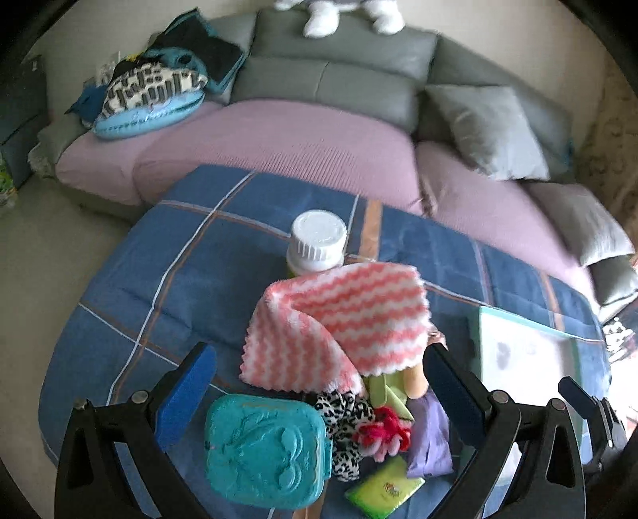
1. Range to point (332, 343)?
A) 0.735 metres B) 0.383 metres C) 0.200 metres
C)
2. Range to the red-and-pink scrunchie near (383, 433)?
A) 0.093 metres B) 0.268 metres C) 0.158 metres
C)
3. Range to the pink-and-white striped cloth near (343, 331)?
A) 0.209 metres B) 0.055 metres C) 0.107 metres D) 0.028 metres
A)
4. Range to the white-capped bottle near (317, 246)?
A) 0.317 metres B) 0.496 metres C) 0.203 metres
C)
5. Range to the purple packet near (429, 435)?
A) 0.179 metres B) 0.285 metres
A)
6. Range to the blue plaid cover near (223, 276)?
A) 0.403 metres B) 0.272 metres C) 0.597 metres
B)
